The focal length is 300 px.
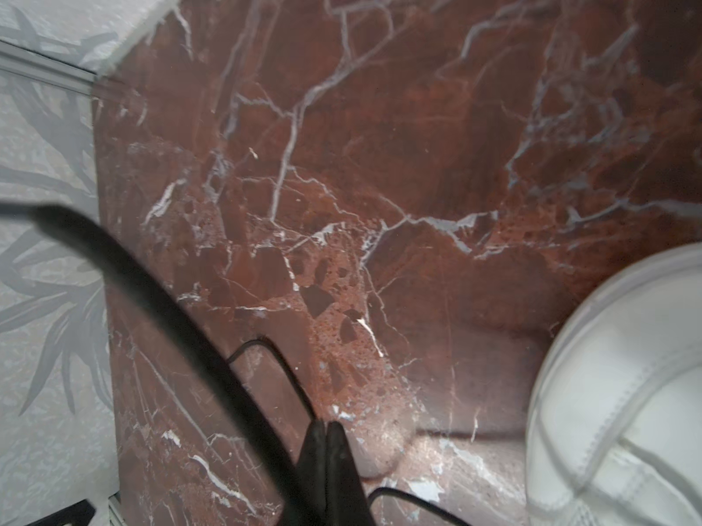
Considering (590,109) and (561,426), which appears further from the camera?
(590,109)

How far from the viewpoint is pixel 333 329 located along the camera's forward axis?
0.21 metres

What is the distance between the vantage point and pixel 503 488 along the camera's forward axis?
16.2cm

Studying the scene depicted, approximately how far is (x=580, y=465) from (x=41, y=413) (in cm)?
70.9

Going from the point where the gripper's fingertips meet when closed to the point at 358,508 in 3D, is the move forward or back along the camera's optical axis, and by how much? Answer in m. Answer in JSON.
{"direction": "back", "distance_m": 0.032}

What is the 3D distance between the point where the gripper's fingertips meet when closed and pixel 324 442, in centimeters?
1.5

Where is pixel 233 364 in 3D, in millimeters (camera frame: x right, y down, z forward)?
(-116, 94, 281)

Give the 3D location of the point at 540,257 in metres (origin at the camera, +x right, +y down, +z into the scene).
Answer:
(0.087, -0.002, 0.147)

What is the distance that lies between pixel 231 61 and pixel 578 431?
0.32 metres

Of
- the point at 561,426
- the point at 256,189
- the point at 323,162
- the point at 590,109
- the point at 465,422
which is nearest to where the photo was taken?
the point at 561,426

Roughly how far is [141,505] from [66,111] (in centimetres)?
62.5

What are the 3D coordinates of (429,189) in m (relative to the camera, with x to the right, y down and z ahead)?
(0.043, -0.038, 0.171)

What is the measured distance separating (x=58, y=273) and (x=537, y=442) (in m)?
0.66

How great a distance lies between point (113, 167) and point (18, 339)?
0.30 meters

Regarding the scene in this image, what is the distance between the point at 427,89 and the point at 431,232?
0.241 feet

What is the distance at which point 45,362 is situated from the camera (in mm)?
449

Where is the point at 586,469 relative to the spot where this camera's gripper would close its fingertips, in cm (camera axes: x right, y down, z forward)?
(8.9, 1.3, 1.4)

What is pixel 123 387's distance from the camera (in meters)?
0.45

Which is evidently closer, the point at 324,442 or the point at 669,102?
the point at 324,442

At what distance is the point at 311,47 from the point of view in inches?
8.12

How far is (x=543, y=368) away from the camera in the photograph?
0.441ft

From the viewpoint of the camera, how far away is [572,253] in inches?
5.56

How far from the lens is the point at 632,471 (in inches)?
3.91

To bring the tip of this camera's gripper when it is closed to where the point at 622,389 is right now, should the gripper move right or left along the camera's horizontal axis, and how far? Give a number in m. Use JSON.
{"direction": "right", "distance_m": 0.096}

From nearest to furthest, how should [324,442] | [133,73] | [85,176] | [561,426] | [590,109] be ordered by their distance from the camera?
[324,442] → [561,426] → [590,109] → [133,73] → [85,176]

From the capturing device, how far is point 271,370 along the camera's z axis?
25.2 cm

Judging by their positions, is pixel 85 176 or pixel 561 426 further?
pixel 85 176
